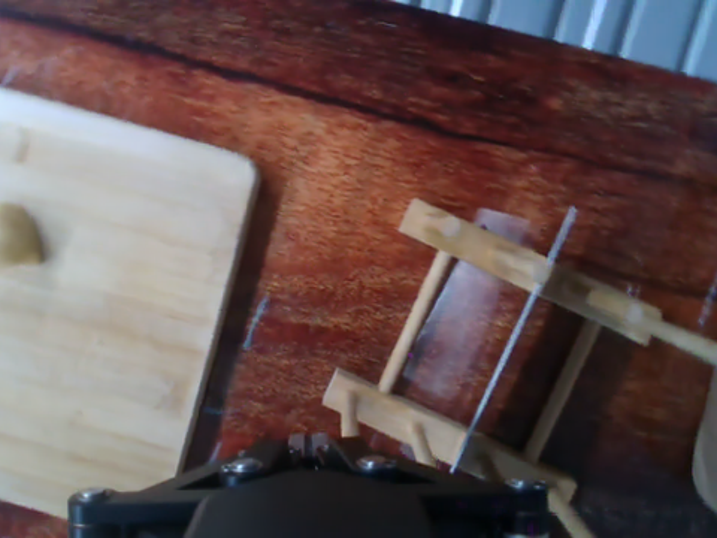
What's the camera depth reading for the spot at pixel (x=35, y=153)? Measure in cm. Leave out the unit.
37
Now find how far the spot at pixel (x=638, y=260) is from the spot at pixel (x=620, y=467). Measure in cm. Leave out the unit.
13
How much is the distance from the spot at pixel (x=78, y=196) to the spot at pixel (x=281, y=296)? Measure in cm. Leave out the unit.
13
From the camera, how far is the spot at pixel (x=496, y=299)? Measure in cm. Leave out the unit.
41
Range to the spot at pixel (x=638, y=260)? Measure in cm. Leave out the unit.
41
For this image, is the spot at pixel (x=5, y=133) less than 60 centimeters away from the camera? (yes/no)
Yes
